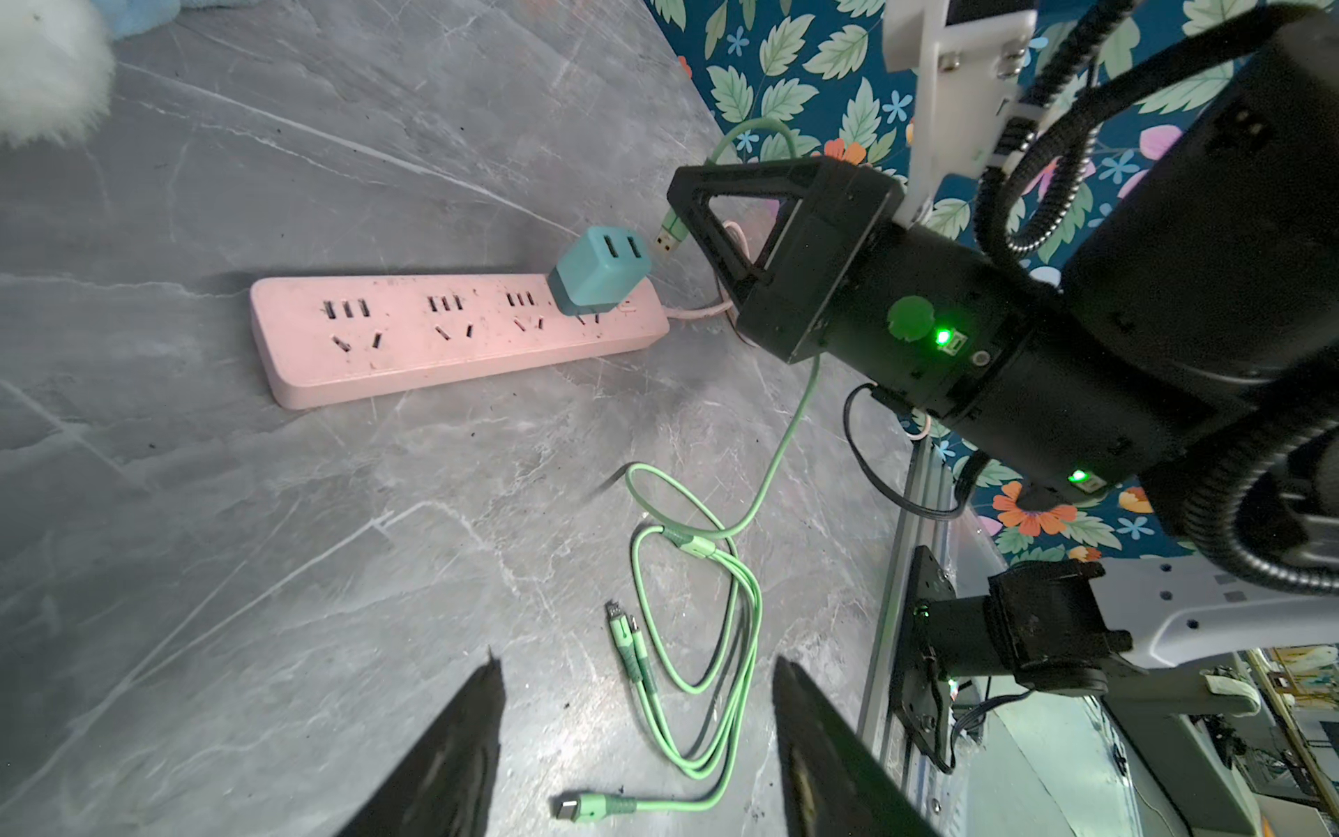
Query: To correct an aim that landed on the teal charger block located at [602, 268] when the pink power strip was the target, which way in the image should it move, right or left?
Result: Left.
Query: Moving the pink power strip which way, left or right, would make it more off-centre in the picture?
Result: Left.
